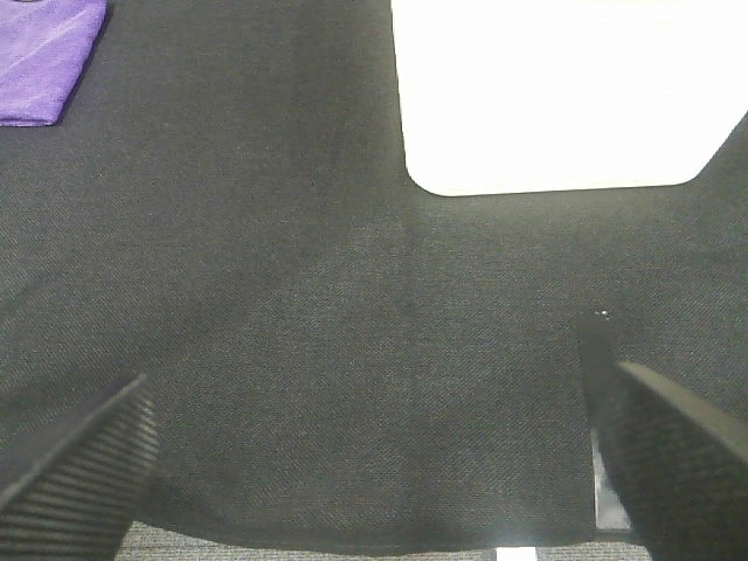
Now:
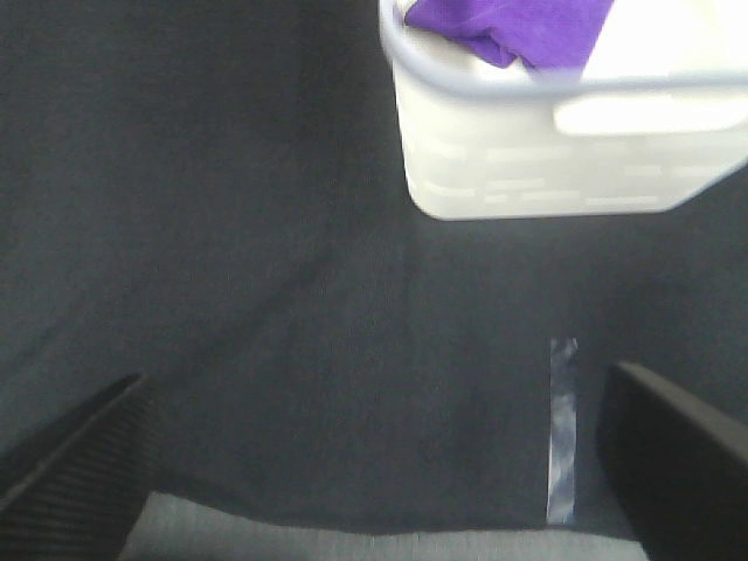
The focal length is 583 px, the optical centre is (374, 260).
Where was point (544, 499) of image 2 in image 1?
[591, 497]
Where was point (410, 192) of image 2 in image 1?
[409, 168]
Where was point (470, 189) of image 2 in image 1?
[474, 127]
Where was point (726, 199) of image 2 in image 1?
[744, 175]
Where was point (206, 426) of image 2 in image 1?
[168, 415]
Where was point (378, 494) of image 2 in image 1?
[380, 493]
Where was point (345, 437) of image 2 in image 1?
[339, 425]
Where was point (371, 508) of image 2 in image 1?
[371, 511]
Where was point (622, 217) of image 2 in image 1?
[637, 193]
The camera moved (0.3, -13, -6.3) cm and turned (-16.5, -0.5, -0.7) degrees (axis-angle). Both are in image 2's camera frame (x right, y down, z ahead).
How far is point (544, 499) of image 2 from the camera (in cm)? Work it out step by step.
Same point in image 1: (591, 497)
Lens distortion: small
Corrected for the turn = (591, 497) rotated by (16.5, 0.5, 0.7) degrees = (580, 320)
Parallax in y = 320 - 499 = -179 px
Pixels from centre = 320 - 260 = 60 px
Depth = (focal length * move down - pixels from centre * move ahead) / parallax = (583 * (-13) - 60 * (-6.3)) / (-179) = (-7579 - (-378)) / (-179) = -7201 / (-179) = 40.2 cm
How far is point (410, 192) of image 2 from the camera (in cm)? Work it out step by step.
Same point in image 1: (409, 168)
Lens distortion: small
Corrected for the turn = (409, 168) rotated by (16.5, 0.5, 0.7) degrees = (420, -17)
Parallax in y = -17 - 192 = -209 px
Pixels from centre = -17 - 260 = -277 px
Depth = (focal length * move down - pixels from centre * move ahead) / parallax = (583 * (-13) - (-277) * (-6.3)) / (-209) = (-7579 - 1745.1) / (-209) = -9324.1 / (-209) = 44.6 cm
